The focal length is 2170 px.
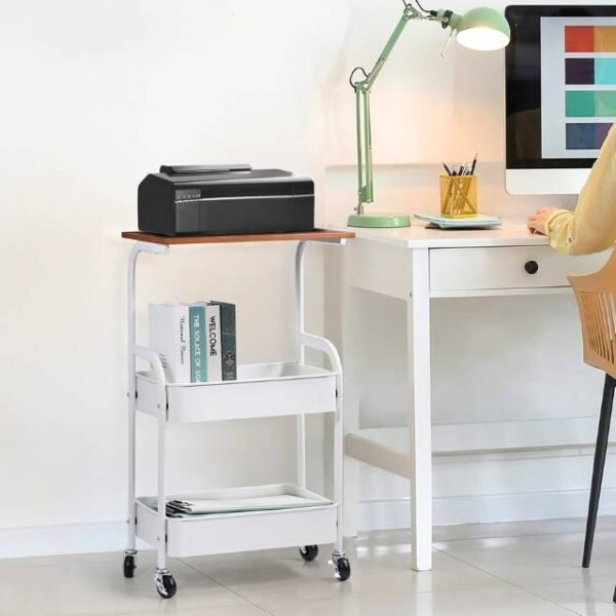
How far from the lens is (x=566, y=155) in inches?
219

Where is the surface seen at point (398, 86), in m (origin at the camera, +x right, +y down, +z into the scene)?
(0.24, -0.58, 5.73)

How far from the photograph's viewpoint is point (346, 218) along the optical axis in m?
5.76

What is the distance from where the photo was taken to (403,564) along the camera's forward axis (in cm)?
523

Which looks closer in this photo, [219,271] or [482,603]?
[482,603]

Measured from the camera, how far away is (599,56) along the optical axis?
5.57 m

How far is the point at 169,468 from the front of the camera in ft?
18.3

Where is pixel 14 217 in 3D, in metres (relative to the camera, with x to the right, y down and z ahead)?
(-0.72, -0.22, 5.32)

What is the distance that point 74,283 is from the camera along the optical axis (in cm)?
540

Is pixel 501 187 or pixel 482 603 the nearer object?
pixel 482 603

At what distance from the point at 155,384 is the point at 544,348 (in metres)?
1.51

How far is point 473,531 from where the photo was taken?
5770 mm

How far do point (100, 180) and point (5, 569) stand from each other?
0.98 metres

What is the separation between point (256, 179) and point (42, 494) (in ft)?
3.64

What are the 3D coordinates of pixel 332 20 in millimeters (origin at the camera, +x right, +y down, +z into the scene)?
(62, -743, 5614)

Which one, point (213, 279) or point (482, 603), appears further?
point (213, 279)

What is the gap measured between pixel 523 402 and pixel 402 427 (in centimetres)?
43

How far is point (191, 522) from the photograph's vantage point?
4760 mm

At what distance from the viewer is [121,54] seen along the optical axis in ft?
17.7

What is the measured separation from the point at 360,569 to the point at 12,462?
92 centimetres

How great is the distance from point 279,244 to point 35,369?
73cm
